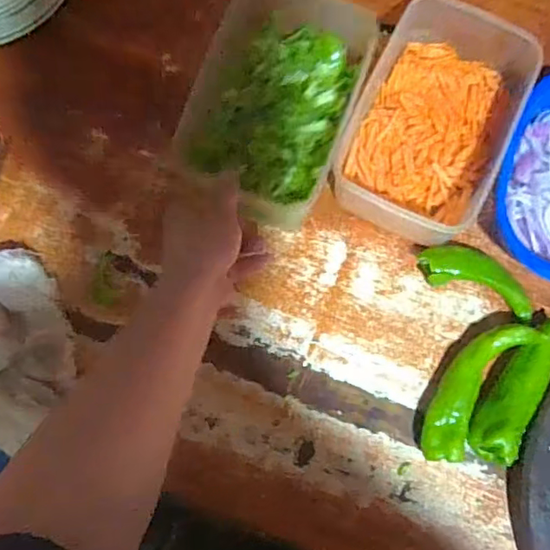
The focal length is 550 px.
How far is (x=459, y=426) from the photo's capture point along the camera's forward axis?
0.50 m

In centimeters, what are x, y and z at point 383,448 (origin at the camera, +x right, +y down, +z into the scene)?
(10.8, 17.2, 52.5)

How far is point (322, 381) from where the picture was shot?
544 mm

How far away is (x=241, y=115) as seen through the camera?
0.58 m

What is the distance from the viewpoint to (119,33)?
674 mm

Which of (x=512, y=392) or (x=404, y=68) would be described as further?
(x=404, y=68)

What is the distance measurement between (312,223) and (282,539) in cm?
31.8

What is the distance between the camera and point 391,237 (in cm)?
58.4

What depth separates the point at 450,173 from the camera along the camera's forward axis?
575 mm

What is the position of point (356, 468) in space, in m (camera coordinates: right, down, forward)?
(0.080, 0.191, 0.521)

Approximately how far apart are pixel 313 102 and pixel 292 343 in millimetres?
247

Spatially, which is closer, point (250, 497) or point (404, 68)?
point (250, 497)

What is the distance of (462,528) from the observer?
500 millimetres

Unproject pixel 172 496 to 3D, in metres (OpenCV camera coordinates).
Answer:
(-0.090, 0.195, 0.472)

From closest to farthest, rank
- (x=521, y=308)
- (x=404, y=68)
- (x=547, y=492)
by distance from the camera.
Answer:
(x=547, y=492)
(x=521, y=308)
(x=404, y=68)

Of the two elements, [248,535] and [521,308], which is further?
[521,308]

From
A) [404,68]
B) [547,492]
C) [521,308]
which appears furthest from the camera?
[404,68]

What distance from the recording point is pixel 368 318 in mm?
557

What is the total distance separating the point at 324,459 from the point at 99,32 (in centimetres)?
53.1

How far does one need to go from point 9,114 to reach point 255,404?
401mm

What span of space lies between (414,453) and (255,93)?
1.304 feet

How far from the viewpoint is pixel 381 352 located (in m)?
0.55

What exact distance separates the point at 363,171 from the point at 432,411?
25.6 centimetres
